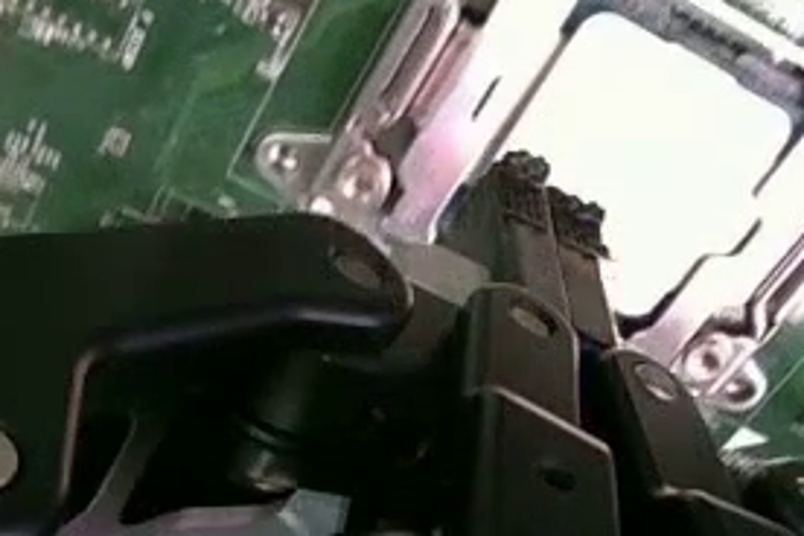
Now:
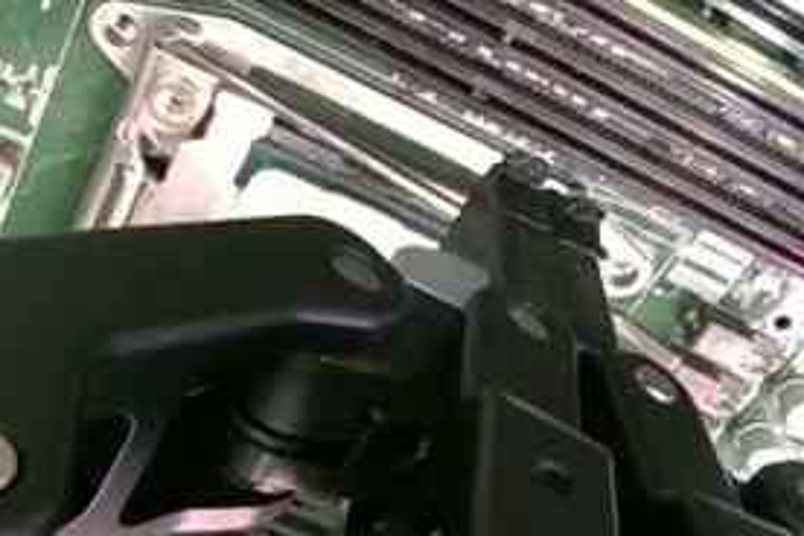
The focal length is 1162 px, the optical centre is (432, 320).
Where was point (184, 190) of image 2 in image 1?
[502, 38]
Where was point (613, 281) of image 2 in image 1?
out of view
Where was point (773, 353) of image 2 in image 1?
out of view
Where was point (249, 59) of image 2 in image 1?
out of view
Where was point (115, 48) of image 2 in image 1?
out of view
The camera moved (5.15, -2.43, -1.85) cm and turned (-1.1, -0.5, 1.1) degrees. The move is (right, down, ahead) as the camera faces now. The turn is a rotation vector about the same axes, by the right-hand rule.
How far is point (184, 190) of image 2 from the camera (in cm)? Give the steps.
Same point in image 1: (502, 38)
Lens distortion: small
Corrected for the turn = (502, 38) rotated by (1.1, 0.5, -1.1) degrees = (507, 13)
Disparity in x = 507 - 184 = 323 px
Pixels from centre = 507 - 432 = 75 px
Depth = (focal length × move right - pixels from centre × move ahead) / disparity = (1162 × 5.15 - 75 × (-1.85)) / 323 = (5984.3 - (-138.75)) / 323 = 6123.05 / 323 = 19.0 cm
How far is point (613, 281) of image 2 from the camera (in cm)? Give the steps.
Same point in image 1: out of view, so can't triangulate
Depth ≈ 20.6 cm
